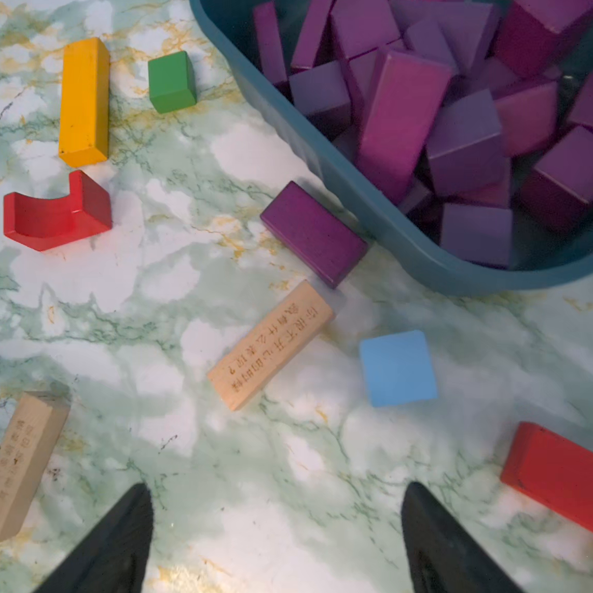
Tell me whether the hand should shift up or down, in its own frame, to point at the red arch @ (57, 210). up
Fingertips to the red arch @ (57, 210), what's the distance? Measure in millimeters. 224
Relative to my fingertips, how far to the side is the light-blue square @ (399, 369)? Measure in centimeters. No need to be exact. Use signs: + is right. +6
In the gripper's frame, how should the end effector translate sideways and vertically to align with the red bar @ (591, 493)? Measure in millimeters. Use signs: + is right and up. (+140, -49)
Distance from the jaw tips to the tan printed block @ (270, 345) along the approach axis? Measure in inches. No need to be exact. 4
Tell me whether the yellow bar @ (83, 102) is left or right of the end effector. left
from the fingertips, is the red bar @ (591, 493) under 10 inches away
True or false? true
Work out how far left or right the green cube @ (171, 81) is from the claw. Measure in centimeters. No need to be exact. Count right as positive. -7
